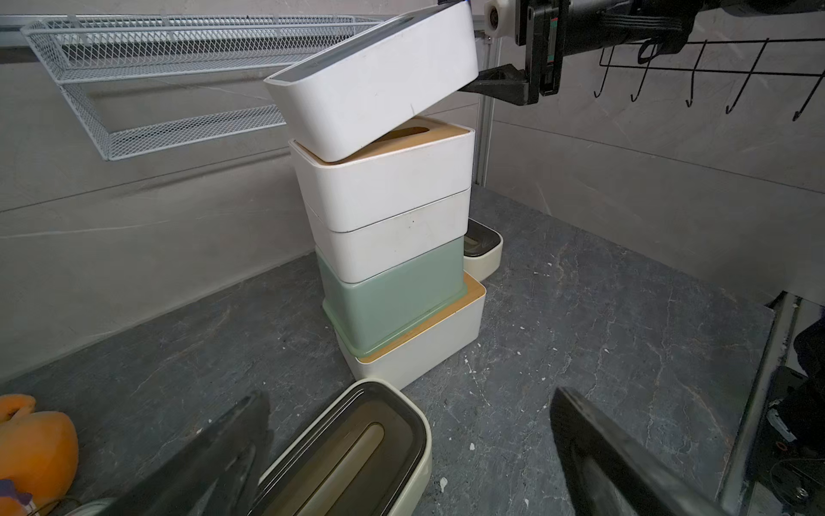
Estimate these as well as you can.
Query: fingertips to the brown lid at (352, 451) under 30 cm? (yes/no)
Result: Yes.
